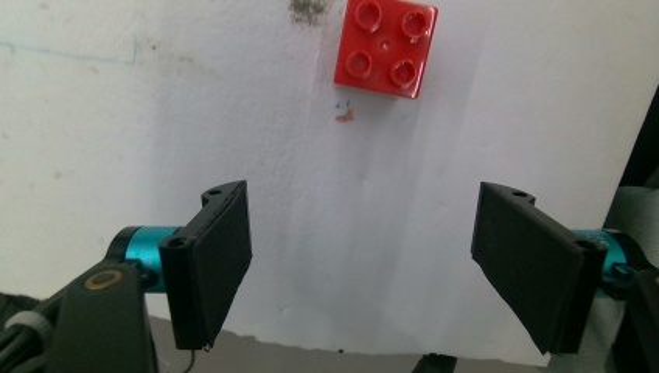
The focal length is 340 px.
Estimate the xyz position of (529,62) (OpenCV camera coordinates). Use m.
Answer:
(0.094, -0.057, 0.155)

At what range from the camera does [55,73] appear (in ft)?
0.534

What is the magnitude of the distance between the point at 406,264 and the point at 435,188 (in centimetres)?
4.4

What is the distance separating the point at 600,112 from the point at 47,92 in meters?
0.269

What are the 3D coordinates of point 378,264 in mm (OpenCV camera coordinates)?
(27, 42, 180)

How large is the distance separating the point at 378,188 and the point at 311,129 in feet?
0.147

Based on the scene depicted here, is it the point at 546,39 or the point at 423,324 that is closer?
the point at 546,39

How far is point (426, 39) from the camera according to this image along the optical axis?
117 mm

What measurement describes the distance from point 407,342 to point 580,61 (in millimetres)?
167

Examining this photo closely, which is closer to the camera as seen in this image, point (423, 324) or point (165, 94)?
point (165, 94)

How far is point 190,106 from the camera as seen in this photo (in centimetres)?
16.4

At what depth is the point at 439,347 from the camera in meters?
0.190

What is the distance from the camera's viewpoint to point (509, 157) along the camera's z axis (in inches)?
6.50

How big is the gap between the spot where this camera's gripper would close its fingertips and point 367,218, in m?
0.064

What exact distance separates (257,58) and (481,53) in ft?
0.342

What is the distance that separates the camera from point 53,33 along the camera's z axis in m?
0.159

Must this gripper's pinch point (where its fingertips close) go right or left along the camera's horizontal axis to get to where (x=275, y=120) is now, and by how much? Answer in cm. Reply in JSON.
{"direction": "left", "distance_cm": 3.6}

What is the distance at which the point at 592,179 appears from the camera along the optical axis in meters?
0.166

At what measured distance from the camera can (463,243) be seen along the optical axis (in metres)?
0.176

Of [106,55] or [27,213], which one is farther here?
[27,213]

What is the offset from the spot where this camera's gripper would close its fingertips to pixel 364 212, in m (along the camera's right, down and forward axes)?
(0.008, 0.007, 0.061)

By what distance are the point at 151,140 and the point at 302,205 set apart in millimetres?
83

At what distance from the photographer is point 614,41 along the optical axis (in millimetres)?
152

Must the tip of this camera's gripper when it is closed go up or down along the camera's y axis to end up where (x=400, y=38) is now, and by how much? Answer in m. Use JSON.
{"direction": "up", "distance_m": 0.058}

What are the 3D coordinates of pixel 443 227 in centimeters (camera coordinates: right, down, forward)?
(6.0, 2.2, 17.4)
